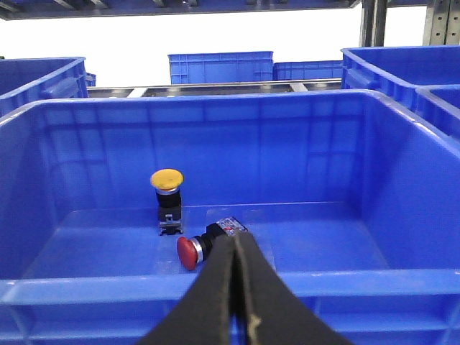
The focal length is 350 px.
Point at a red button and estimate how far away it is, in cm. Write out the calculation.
Location: (187, 253)
Endpoints: (180, 237), (194, 268)
Size in pixels = sqrt((194 - 180)**2 + (268 - 237)**2) = 34 px
Real size ~ 3.7 cm
Depth = focal length * real size / size in pixels = 350 * 3.7 / 34 = 38.1 cm
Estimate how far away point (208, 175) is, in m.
0.465
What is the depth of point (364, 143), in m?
0.428
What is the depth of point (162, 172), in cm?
42.1
